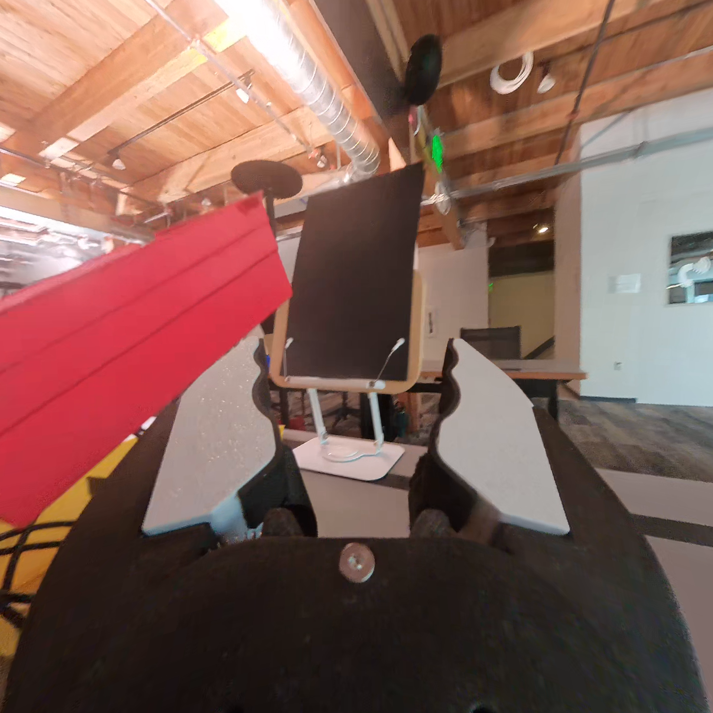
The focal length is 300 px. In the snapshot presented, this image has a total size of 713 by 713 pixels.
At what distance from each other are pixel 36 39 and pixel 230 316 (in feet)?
13.402

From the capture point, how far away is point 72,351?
17.9 cm

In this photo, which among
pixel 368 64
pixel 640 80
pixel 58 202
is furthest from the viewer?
pixel 58 202

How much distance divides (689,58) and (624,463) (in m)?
3.826

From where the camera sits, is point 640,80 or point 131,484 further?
point 640,80

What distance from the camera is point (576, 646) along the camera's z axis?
0.041 m

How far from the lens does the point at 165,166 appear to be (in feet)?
13.569

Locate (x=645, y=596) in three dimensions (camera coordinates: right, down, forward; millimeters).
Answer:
(48, 40, 50)

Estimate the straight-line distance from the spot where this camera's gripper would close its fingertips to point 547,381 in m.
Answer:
1.802

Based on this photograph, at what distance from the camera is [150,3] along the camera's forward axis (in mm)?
1694

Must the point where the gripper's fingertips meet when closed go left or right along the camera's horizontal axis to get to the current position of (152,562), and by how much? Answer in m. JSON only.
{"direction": "left", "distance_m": 0.036}

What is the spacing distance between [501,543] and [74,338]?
0.236 meters

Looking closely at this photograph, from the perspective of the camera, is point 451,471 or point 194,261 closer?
point 451,471

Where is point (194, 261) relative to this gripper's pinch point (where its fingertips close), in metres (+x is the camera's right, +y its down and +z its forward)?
(-0.127, -0.066, 0.089)

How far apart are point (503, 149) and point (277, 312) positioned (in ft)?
16.315

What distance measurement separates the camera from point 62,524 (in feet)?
1.076

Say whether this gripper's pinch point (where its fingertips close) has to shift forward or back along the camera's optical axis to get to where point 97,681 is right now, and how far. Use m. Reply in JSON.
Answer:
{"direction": "back", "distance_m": 0.106}

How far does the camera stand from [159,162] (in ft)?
13.272

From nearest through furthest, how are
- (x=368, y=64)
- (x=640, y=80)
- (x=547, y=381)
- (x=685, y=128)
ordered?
(x=547, y=381), (x=368, y=64), (x=640, y=80), (x=685, y=128)

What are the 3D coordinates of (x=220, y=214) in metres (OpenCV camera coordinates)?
(-0.113, -0.118, 0.248)

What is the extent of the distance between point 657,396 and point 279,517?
508.7 cm

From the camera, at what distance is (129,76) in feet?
8.027

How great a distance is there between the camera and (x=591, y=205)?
3.732m

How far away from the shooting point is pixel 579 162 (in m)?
3.531

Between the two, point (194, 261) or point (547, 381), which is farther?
point (547, 381)

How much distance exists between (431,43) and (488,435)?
318.8cm

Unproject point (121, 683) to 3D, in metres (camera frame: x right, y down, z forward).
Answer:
(-0.030, 0.042, 0.038)
